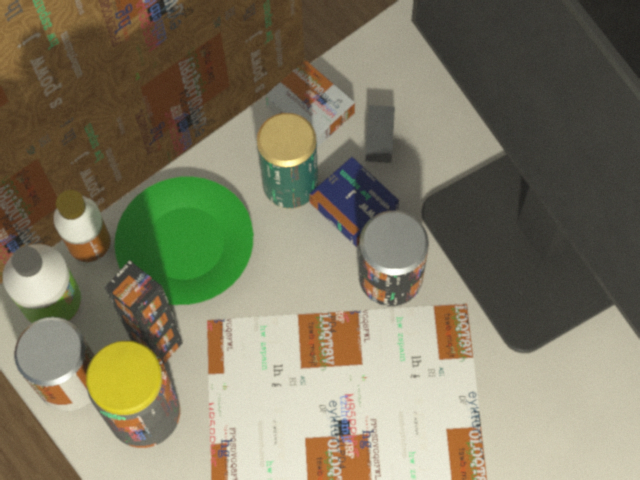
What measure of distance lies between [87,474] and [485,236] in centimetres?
52.1

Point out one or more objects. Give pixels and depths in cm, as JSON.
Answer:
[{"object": "box", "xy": [312, 100], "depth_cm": 148.4}, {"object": "can", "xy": [288, 159], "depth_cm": 135.1}]

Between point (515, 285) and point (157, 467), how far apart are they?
1.471 ft

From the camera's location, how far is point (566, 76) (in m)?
1.104

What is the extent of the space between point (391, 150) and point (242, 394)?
0.336 meters

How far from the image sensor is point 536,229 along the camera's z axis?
1.392 metres

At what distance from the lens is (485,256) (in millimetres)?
1425

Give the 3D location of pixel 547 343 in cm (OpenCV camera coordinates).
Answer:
(25.5, 11.6, 138.9)

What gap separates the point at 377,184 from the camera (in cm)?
144.1

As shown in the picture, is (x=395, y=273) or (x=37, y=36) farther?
(x=37, y=36)

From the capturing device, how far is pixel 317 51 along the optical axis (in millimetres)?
2492

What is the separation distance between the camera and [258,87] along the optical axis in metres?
2.299

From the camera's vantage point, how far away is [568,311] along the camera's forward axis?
1.398m

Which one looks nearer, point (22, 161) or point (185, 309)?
point (185, 309)

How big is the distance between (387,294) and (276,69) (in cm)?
100.5

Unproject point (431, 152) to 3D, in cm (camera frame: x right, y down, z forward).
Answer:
(13.4, -10.5, 148.8)

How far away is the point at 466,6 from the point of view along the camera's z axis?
48.51 inches

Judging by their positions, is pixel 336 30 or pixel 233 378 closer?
pixel 233 378
